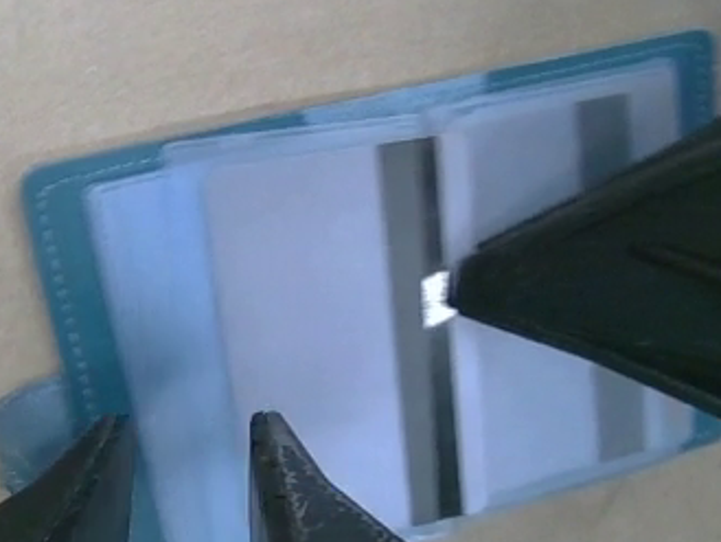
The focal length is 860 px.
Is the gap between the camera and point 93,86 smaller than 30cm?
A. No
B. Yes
B
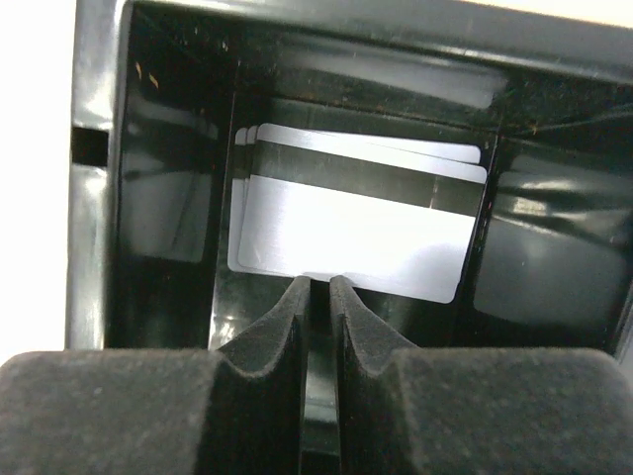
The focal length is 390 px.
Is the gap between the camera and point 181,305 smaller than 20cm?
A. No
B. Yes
B
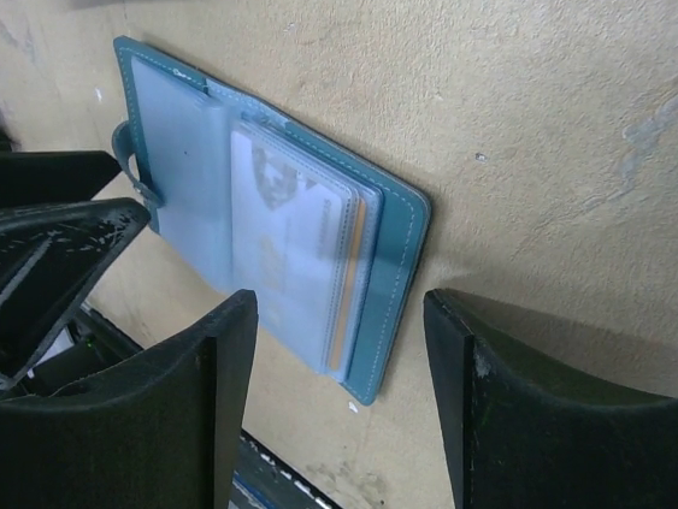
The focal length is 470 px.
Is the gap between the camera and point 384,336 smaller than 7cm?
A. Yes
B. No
B
